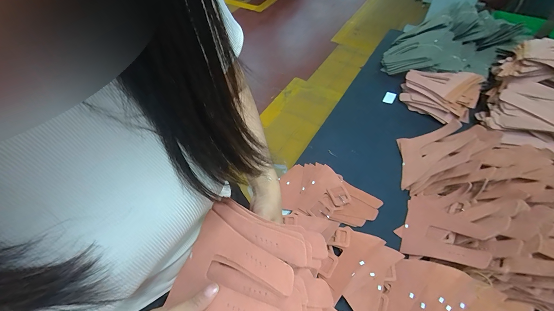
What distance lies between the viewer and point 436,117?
0.743 meters

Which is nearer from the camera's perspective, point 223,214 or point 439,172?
point 223,214

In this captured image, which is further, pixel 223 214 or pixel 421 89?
pixel 421 89

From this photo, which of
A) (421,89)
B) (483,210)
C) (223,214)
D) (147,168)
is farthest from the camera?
(421,89)

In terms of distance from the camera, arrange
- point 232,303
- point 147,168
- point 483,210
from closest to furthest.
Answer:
1. point 147,168
2. point 232,303
3. point 483,210

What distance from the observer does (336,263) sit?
0.507 meters

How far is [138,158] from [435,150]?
0.655 meters

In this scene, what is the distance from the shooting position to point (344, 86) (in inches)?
74.28

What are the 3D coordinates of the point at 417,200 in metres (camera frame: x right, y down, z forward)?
(0.343, 0.110, 0.597)

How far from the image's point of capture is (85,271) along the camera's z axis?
0.592ft

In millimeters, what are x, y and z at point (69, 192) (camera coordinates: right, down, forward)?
(-145, 26, 171)

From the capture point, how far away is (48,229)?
0.544ft

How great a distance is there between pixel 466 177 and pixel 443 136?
0.114 metres

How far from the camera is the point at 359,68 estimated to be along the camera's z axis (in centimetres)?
198.3

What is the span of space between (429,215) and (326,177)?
0.796 ft

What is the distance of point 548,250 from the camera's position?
43.2cm

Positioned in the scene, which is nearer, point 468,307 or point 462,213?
point 468,307

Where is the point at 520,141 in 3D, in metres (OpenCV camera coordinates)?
(0.606, -0.035, 0.609)

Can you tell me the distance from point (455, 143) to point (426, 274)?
1.029ft

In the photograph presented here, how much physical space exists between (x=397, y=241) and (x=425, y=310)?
0.147 metres

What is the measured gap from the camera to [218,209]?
343mm

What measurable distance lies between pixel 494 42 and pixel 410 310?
91.1 cm

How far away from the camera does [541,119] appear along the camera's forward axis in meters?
0.588
